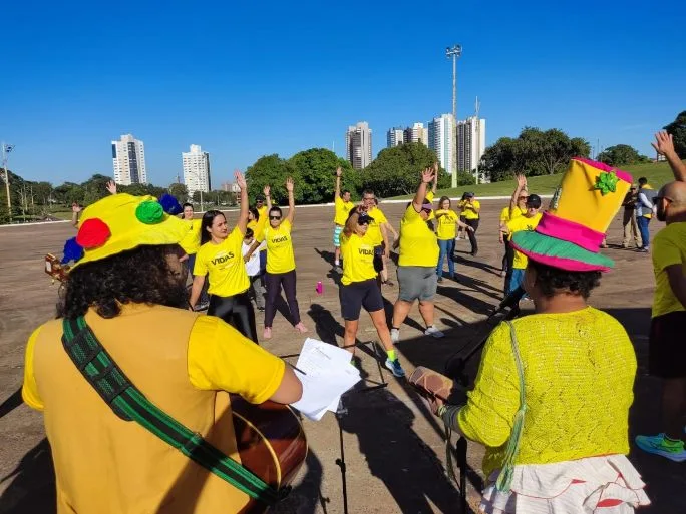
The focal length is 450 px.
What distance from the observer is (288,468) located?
1.80 metres

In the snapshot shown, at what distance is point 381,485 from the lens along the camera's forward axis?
3.31 meters

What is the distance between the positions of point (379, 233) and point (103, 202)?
7081 millimetres

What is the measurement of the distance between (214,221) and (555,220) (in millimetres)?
3985

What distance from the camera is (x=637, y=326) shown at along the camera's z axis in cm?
655

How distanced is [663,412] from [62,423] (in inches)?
156

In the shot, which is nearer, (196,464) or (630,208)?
(196,464)

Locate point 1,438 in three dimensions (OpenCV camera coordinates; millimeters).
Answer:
(-3137, 1667, 4164)

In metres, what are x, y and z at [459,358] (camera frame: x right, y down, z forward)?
(0.55, 0.48, 2.15)

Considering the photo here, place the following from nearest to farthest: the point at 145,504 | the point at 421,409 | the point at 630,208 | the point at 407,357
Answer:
the point at 145,504 → the point at 421,409 → the point at 407,357 → the point at 630,208

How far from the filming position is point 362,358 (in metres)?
5.71

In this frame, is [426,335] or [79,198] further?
[79,198]

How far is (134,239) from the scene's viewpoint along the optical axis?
1463 millimetres

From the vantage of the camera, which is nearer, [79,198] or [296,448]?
[296,448]

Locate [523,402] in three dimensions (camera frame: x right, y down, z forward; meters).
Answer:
(0.62, 0.50, 1.55)

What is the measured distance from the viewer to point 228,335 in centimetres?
142

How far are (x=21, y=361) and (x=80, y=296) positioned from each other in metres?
6.07

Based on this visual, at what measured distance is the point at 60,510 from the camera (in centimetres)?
154

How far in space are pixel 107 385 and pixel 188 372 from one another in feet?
0.74

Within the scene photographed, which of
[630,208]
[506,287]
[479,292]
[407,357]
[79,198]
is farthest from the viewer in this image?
[79,198]

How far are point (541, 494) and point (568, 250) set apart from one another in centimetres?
86

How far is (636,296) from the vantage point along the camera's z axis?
8.21m

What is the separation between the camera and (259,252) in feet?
26.9
